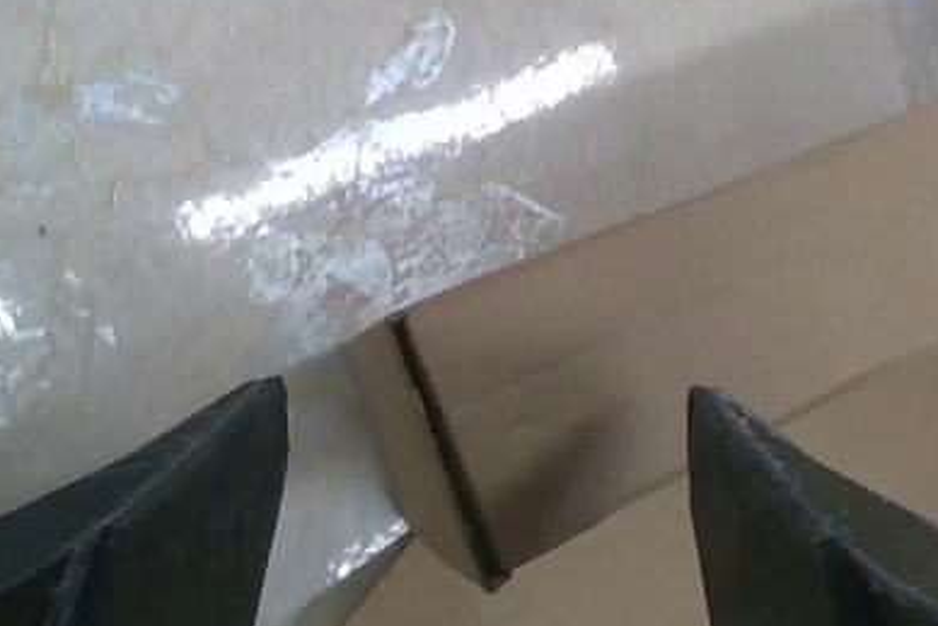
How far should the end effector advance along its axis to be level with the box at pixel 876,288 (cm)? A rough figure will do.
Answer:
3 cm.
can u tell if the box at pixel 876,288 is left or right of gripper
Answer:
Right.
